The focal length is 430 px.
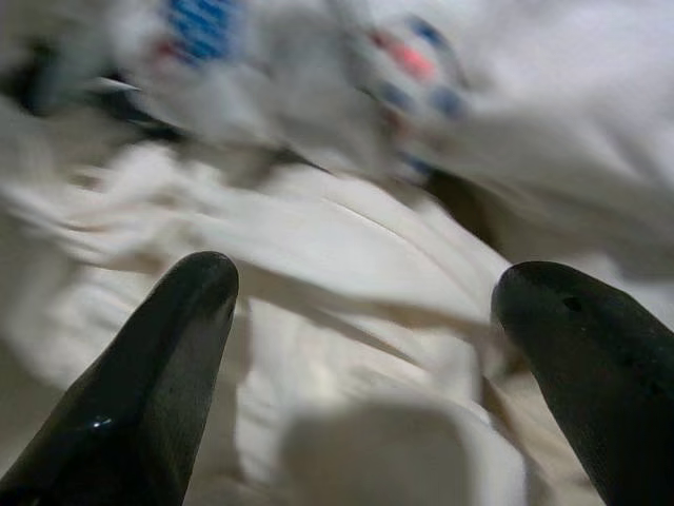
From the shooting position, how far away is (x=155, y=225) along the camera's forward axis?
0.151 meters

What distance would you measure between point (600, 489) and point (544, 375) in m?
0.021

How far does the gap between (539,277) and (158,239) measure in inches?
4.80

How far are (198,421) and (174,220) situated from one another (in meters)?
0.090

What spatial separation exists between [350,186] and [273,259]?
32 millimetres

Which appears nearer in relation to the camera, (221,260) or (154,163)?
(221,260)

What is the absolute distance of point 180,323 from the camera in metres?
0.072

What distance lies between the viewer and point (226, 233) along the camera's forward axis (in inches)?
5.41

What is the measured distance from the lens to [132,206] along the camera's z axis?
154mm

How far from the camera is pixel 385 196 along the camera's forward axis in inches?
5.03

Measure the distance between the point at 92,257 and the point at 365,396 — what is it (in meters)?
0.116

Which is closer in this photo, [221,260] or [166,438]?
[166,438]

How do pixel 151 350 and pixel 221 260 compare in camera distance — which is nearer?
pixel 151 350

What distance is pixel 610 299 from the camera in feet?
0.245

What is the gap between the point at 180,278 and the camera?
0.272ft

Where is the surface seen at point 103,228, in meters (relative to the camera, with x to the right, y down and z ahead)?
(-0.086, -0.007, 0.157)

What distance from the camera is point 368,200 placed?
0.418ft

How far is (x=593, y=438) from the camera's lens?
74mm

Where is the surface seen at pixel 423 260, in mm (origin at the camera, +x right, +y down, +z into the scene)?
(25, 4, 121)

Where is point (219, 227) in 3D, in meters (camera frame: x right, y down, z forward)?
(-0.039, -0.007, 0.140)

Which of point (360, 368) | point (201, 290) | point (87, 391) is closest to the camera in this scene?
point (87, 391)

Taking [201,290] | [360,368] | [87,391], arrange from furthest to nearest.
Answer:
1. [360,368]
2. [201,290]
3. [87,391]
